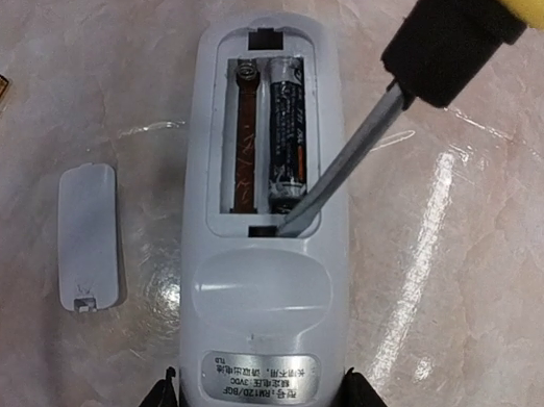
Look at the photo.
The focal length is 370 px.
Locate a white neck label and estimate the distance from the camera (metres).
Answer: Not in this picture
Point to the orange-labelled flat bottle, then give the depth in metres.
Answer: Orange-labelled flat bottle not found
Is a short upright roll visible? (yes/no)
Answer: No
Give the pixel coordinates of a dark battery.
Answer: column 287, row 128
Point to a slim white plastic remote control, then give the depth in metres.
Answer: column 263, row 305, 0.08 m
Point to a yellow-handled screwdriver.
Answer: column 445, row 40
